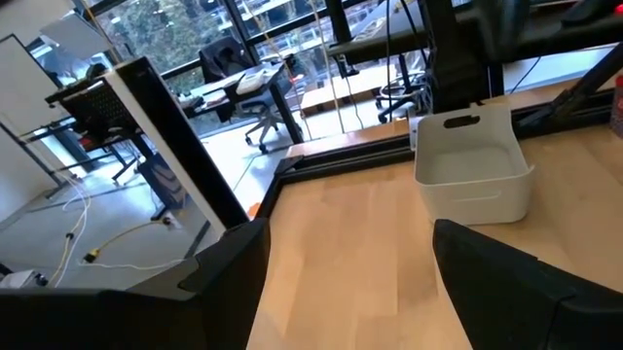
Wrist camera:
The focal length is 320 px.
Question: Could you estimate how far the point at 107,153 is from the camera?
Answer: 153.1 inches

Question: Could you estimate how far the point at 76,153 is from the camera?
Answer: 155.1 inches

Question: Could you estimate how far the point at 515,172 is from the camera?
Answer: 18.1 inches

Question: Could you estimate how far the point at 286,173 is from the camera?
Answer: 27.1 inches

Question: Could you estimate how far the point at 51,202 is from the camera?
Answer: 162.6 inches

